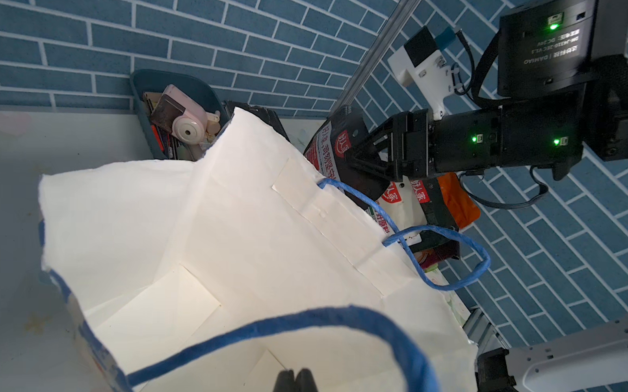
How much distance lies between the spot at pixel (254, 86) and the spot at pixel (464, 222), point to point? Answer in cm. 56.5
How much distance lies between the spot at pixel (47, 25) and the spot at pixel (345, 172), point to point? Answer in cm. 46.5
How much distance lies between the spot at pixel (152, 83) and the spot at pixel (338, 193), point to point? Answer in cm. 48.5
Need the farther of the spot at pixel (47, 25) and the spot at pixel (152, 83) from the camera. spot at pixel (152, 83)
